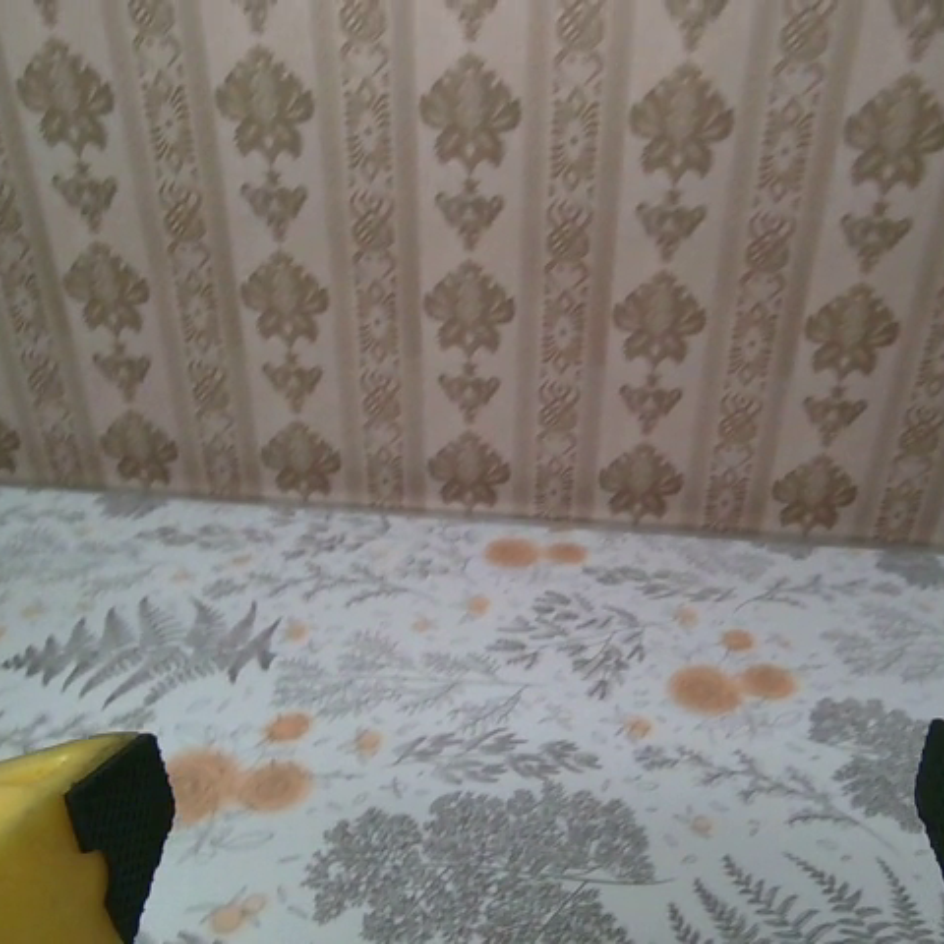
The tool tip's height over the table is 244 mm.
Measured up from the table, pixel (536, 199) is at 240 mm.
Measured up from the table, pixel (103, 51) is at 323 mm.
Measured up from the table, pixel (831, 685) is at 0 mm.
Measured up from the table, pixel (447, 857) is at 0 mm.
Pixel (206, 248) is 194 mm above the table.
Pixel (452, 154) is 267 mm above the table.
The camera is 319 mm above the table.
